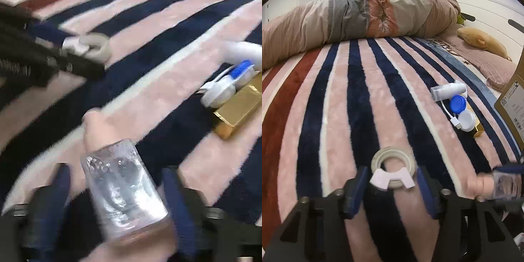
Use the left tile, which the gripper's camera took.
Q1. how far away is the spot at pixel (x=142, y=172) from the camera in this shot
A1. 4.4 in

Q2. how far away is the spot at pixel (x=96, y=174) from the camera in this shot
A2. 4.4 in

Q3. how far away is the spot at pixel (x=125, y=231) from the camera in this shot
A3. 3.8 in

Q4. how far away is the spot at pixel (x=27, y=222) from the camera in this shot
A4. 2.7 in

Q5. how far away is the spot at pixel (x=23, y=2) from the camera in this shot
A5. 11.2 in

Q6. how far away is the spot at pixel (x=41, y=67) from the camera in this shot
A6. 4.7 in

